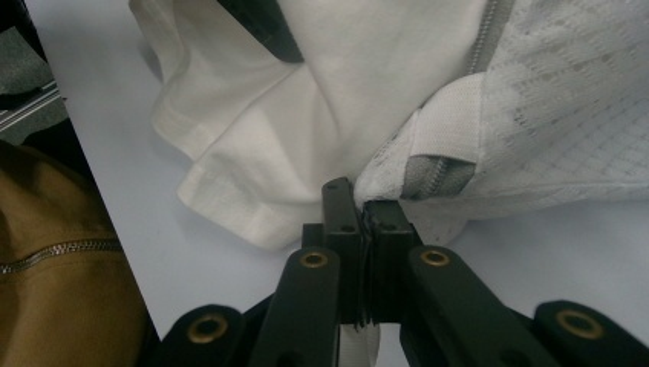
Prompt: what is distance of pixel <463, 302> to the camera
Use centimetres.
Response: 5.7 cm

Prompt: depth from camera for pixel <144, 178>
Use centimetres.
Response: 18.9 cm

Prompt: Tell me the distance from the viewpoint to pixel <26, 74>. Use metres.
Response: 1.193 m

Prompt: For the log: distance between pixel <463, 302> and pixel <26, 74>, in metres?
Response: 1.632 m

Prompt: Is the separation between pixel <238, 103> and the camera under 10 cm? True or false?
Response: false

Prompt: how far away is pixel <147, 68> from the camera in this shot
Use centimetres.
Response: 22.0 cm

